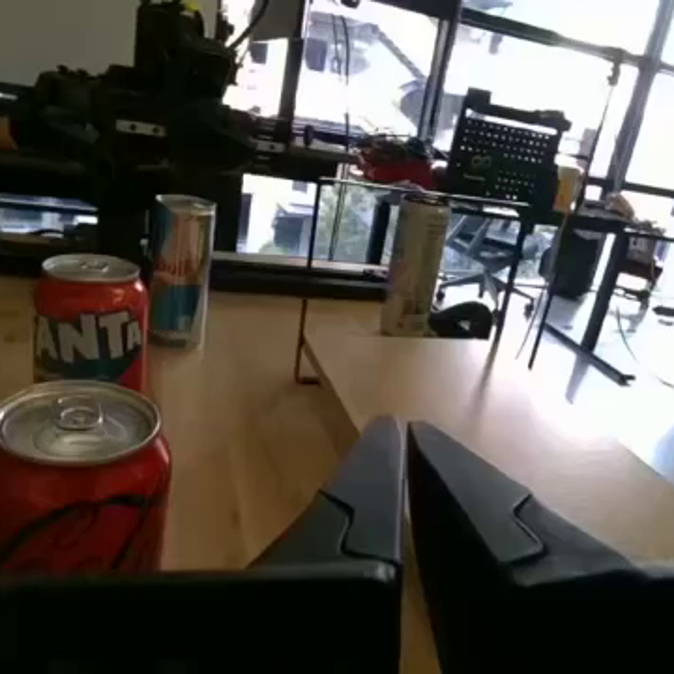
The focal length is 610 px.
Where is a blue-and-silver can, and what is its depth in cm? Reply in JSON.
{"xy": [184, 218], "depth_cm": 52.4}
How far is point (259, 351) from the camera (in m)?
0.60
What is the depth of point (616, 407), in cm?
284.6
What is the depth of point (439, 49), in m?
3.60
